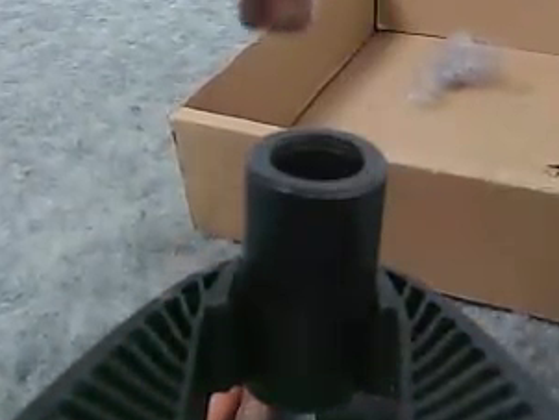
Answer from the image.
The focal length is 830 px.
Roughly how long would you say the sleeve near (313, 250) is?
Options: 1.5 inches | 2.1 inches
1.5 inches
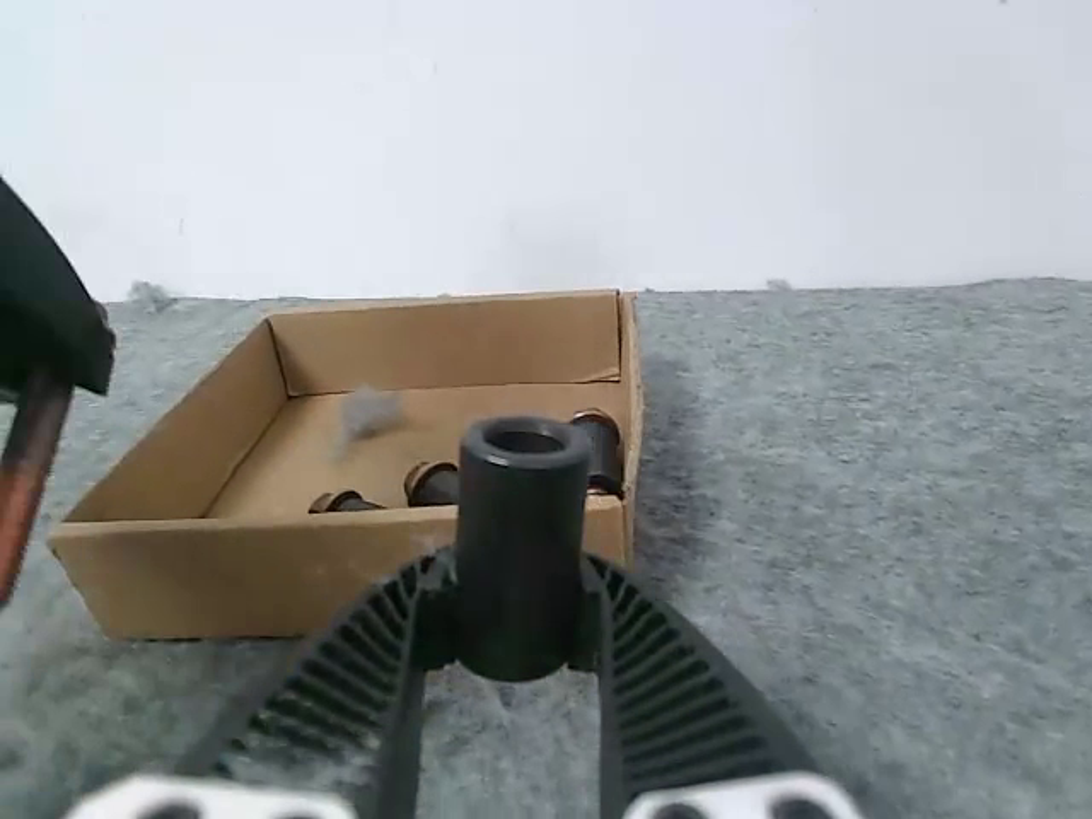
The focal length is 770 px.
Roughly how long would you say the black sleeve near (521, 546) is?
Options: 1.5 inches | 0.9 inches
1.5 inches
